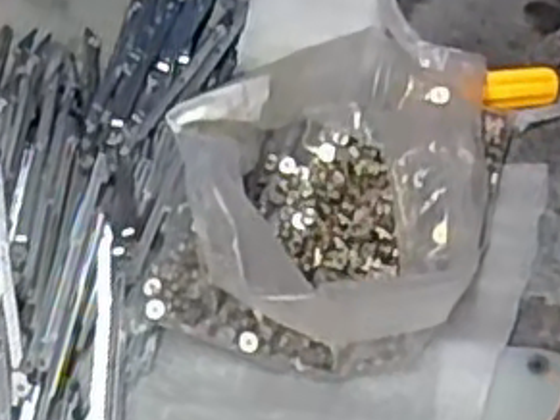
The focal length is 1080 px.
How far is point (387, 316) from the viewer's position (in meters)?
0.361

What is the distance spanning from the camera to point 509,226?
41.7cm

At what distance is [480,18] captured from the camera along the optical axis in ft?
1.535

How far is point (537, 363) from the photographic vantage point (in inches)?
15.02

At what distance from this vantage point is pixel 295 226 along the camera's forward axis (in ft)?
1.393

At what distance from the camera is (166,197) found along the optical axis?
423 millimetres

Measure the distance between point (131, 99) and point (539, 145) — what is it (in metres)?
0.170

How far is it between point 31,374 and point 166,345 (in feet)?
0.161

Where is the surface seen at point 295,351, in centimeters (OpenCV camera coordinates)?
(0.6, 5.1, 39.4)

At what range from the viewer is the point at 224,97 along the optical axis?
14.80 inches

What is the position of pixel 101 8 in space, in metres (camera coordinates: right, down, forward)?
(-0.083, -0.094, 0.504)

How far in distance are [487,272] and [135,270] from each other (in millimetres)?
133

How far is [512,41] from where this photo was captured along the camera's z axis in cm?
46.4

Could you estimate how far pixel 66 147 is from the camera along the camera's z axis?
43.3cm

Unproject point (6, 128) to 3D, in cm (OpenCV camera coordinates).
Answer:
(-10.8, -3.3, 43.4)
